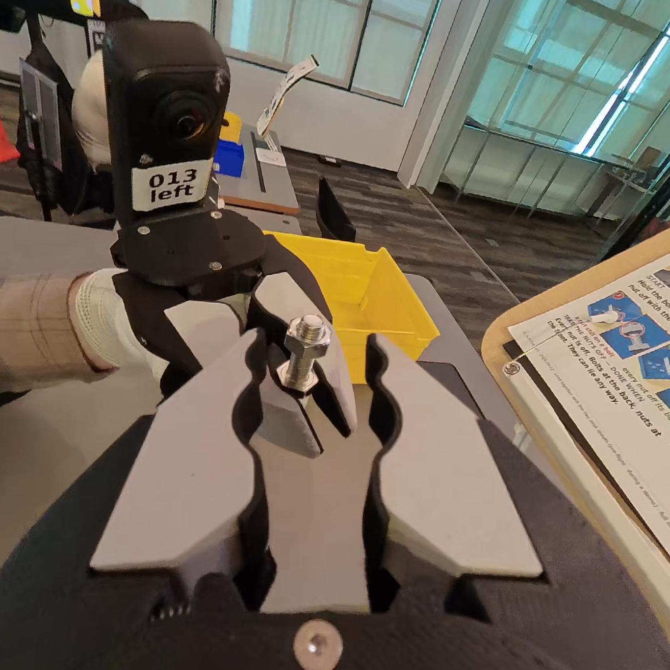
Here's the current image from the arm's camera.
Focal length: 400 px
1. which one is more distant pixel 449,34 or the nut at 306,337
pixel 449,34
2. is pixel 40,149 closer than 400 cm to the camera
yes
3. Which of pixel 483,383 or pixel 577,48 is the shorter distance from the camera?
pixel 483,383
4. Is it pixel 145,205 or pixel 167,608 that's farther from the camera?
pixel 145,205
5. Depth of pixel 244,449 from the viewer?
about 8.1 cm
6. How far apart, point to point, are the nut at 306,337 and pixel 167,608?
about 10.0 cm
